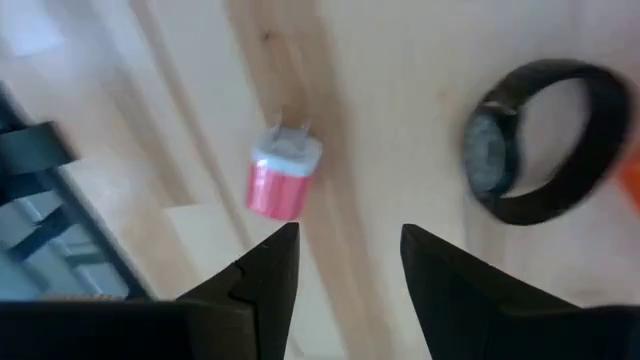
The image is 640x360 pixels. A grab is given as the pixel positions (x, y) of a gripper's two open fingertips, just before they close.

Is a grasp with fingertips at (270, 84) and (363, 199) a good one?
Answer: No

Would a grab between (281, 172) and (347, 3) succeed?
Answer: No

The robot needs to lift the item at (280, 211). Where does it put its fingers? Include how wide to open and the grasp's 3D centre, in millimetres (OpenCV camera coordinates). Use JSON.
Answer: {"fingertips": [[240, 148], [334, 181]], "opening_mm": 50, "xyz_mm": [-16, -8, 164]}

